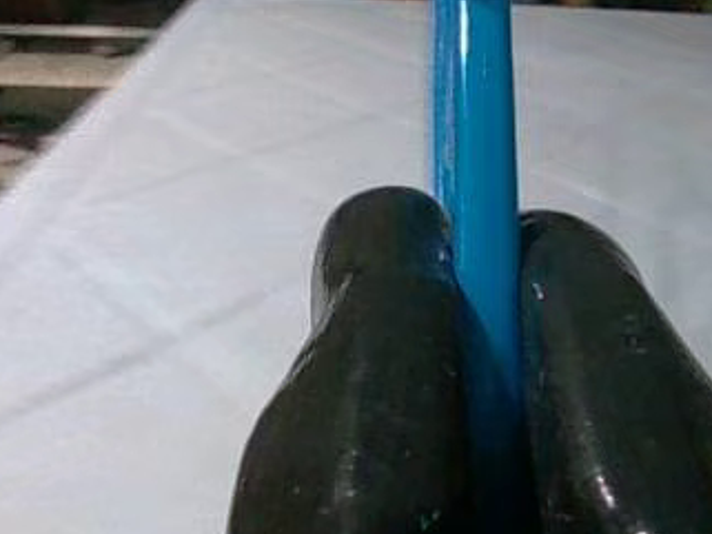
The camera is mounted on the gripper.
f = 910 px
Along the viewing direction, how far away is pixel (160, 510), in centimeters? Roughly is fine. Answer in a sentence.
From the viewpoint of this photo, pixel (160, 510) is 23 centimeters away.

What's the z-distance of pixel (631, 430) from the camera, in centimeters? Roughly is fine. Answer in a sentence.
The estimated depth of pixel (631, 430) from the camera is 6 centimeters.

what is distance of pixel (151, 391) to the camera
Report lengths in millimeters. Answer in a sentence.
The estimated depth of pixel (151, 391) from the camera is 275 millimeters.

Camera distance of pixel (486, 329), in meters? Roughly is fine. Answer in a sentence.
Seen from the camera, pixel (486, 329) lies at a depth of 0.08 meters.

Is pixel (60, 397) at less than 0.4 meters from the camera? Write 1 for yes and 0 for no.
1

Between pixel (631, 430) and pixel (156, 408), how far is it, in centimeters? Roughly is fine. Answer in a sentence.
The straight-line distance between pixel (156, 408) and pixel (631, 430) is 22 centimeters.

